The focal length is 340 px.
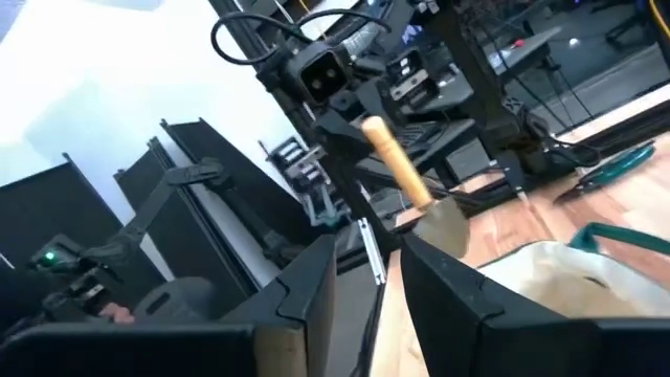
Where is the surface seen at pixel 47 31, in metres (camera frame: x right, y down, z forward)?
(-2.282, -1.218, 2.606)

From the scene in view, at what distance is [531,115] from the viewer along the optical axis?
0.626 m

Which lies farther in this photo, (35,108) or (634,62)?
(634,62)

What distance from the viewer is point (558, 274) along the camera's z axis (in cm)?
32.7

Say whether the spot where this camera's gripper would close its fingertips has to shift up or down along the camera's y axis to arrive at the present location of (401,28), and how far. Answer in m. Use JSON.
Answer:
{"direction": "up", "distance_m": 0.257}

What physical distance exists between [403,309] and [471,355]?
57.6cm

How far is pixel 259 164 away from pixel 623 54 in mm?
3832

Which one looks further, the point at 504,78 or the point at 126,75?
the point at 126,75

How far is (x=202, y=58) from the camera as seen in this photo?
314.1 cm

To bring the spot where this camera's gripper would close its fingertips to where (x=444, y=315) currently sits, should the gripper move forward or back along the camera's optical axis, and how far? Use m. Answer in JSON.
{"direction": "back", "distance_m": 0.037}

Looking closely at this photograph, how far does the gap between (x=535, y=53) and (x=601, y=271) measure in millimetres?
1128

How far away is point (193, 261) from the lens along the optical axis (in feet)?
9.767

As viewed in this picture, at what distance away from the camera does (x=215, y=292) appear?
1.708 meters

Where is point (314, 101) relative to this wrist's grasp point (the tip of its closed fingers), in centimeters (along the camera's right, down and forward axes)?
(-3.9, -11.2, 25.2)

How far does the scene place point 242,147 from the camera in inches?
135.63

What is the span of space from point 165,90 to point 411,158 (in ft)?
8.940

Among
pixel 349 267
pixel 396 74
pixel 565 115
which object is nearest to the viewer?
pixel 396 74

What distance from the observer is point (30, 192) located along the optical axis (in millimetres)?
1722

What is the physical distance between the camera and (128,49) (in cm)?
283.6

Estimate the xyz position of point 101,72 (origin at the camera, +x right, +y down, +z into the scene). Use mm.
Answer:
(-1990, -960, 2776)

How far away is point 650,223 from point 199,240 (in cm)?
298.8

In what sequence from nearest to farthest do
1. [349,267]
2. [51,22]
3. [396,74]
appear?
[396,74], [349,267], [51,22]

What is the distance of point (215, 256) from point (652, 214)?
9.627ft

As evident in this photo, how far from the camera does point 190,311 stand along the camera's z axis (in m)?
1.585

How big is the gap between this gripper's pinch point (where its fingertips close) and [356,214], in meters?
0.680

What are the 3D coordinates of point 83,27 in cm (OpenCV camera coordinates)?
(-206.9, -129.0, 268.6)
